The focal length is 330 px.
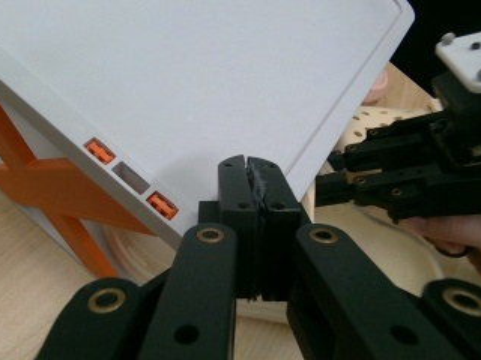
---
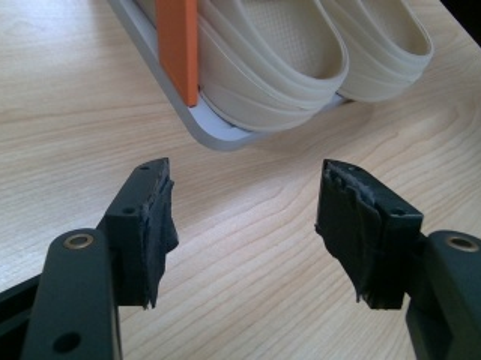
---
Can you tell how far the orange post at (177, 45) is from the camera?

About 18.3 centimetres.

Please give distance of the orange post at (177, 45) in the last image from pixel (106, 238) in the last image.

About 14.4 centimetres.

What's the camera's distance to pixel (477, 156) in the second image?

About 36.2 centimetres.

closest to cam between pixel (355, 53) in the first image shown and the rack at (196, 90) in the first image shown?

The rack at (196, 90) in the first image shown.

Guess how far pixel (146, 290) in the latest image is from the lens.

About 7.7 centimetres.

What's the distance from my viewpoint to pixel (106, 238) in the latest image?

About 7.0 centimetres.

